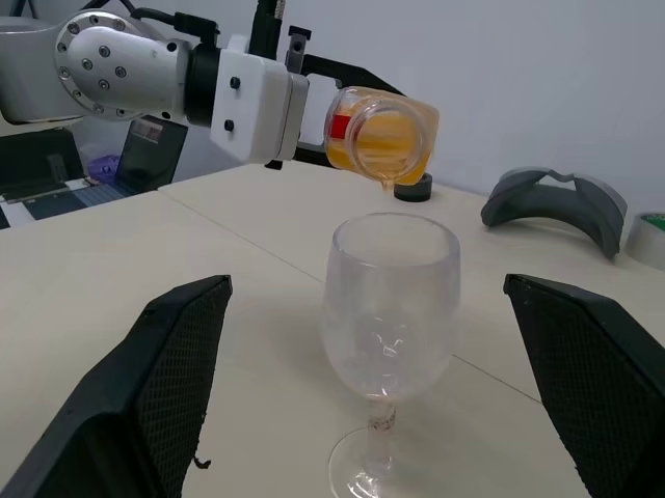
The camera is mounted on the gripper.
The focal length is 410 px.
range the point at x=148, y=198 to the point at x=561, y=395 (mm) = 704
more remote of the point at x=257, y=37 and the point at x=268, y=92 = point at x=257, y=37
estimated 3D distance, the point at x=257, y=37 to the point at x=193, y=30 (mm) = 46
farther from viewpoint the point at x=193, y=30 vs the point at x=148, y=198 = point at x=148, y=198
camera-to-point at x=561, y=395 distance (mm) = 79
